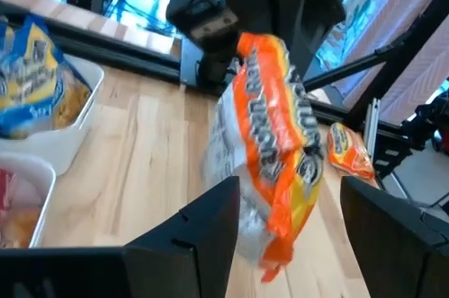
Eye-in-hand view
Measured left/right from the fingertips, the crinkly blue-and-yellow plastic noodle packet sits 249 millimeters left.
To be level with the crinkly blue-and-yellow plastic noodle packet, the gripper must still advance 197 millimeters.
